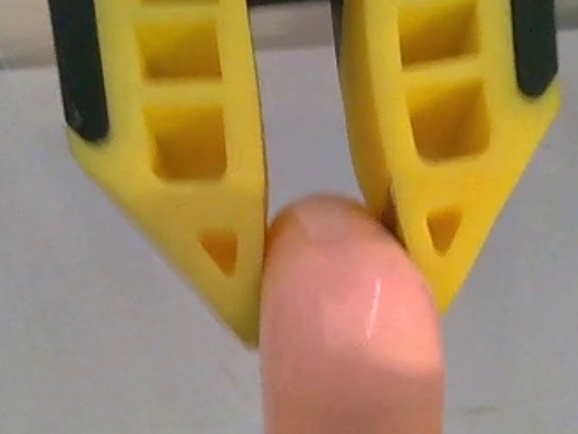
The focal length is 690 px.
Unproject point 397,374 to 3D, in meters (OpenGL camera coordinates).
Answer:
(0.011, -0.017, -0.073)

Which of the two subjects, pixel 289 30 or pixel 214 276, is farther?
pixel 289 30

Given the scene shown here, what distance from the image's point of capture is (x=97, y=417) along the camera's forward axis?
1.282ft

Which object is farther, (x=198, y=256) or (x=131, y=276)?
(x=131, y=276)

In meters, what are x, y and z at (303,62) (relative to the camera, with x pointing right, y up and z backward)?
(0.015, 0.154, -0.691)

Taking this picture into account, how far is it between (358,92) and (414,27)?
0.013m

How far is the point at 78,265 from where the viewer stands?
1.643 ft

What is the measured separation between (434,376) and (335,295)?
0.014 meters

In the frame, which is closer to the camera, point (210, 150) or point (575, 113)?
point (210, 150)

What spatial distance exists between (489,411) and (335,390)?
0.991 ft

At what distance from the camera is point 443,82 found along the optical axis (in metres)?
0.093

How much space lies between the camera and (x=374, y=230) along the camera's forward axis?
0.090 meters

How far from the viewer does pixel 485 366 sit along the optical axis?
0.370 metres

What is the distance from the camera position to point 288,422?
3.04 inches

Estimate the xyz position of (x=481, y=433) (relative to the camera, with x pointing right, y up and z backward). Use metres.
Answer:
(0.095, -0.106, -0.340)

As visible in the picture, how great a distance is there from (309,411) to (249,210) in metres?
0.029

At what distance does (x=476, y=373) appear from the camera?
14.49 inches

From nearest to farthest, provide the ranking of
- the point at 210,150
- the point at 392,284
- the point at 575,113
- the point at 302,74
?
the point at 392,284 → the point at 210,150 → the point at 575,113 → the point at 302,74

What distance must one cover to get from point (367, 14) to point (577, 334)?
33.1 cm

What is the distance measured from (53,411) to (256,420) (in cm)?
12.2

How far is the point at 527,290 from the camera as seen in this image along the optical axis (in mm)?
406

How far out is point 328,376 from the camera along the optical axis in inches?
2.89

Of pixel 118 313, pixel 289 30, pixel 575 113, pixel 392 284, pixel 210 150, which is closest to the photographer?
pixel 392 284
